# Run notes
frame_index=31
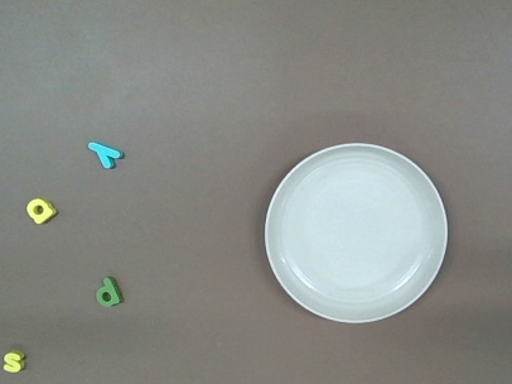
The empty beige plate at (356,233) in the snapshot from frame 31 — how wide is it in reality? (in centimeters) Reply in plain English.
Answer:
I'd say 20.1 centimetres.
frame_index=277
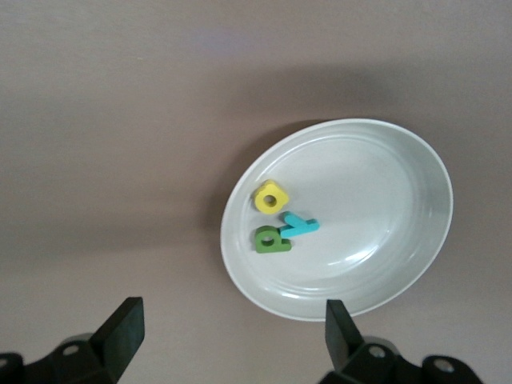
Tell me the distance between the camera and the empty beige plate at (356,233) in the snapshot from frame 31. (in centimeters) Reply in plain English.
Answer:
55.1 centimetres.
